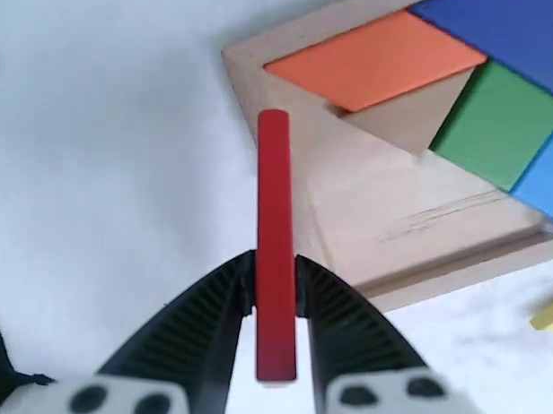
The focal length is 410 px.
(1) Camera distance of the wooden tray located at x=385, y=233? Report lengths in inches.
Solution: 7.0 inches
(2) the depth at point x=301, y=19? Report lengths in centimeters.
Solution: 14.3 centimeters
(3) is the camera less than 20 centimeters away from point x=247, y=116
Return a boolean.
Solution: true
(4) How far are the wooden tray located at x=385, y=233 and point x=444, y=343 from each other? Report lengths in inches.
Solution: 2.8 inches
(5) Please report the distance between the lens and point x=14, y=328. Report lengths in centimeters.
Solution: 18.1 centimeters
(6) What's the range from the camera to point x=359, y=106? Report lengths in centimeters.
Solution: 15.3 centimeters
